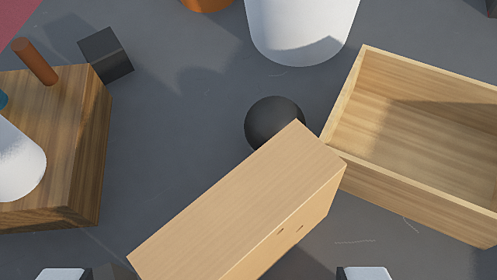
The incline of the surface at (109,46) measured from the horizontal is 0 degrees.
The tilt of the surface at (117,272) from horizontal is 90 degrees.
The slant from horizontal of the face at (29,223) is 90 degrees.
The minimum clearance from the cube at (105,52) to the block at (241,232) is 0.157 m.
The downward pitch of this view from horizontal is 62 degrees.
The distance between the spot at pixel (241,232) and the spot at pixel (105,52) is 0.198 m.
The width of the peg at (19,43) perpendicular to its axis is 0.011 m.
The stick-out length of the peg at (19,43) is 0.037 m.
